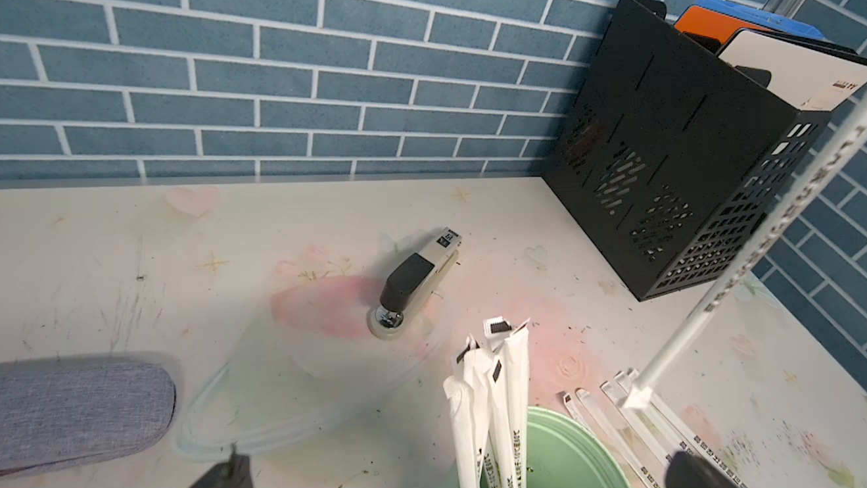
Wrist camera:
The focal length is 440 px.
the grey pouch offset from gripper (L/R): 11.2 inches left.
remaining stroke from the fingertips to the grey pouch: 5.6 inches.
